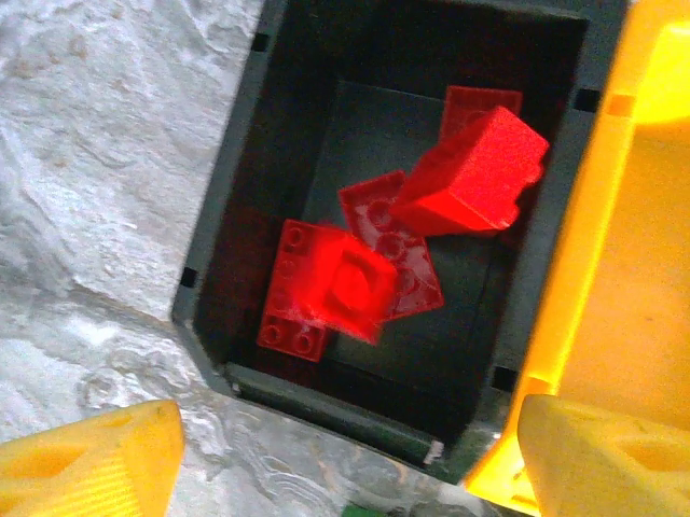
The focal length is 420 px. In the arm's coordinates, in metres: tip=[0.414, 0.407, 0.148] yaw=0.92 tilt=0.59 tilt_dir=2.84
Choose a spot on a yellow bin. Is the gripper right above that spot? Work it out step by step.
Yellow bin: pixel (609, 345)
Where the gripper would land: (404, 355)
Gap right in the picture: about 0.093 m
Gap up in the picture: about 0.004 m
Picture right, in the arm's axes = (cos(yaw), sin(yaw)) = (cos(0.92), sin(0.92)) = (0.606, 0.796)
Picture up, in the arm's axes = (-sin(yaw), cos(yaw)) = (-0.796, 0.606)
Move = gap right * picture right + gap up * picture up = 0.093 * (0.606, 0.796) + 0.004 * (-0.796, 0.606) = (0.053, 0.076) m
Target = tip + move = (0.414, 0.407) + (0.053, 0.076) = (0.467, 0.483) m
Distance to move = sqrt(0.053^2 + 0.076^2) = 0.093 m
Lined up (within 0.02 m)? 0.093 >= 0.02, so no
